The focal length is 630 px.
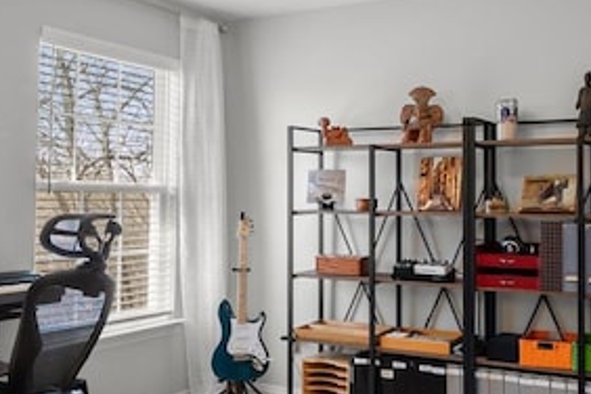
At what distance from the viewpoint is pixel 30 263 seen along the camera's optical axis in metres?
3.74

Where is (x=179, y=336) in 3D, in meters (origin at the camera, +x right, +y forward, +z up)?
(-0.75, 4.48, -0.95)

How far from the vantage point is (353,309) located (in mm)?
4217

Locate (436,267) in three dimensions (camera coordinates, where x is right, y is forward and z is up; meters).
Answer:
(0.83, 3.60, -0.41)

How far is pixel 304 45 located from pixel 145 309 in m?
2.07

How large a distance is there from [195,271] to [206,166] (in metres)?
0.71

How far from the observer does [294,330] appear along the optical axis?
4160mm

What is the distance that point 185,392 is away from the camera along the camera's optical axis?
4.51m

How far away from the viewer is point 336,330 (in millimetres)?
3967

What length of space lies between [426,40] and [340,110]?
750 mm

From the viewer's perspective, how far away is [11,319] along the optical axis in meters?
3.22

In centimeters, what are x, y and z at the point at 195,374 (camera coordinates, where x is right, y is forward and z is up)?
(-63, 439, -118)

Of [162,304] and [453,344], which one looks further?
[162,304]

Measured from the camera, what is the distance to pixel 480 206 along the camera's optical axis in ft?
11.7

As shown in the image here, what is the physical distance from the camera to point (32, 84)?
379cm

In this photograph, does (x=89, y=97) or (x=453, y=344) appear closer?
(x=453, y=344)

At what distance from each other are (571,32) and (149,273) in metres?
3.06

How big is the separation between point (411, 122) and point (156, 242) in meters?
1.90

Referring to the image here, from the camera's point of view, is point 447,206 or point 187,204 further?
point 187,204

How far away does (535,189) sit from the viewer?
11.0 feet

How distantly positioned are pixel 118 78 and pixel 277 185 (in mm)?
1204
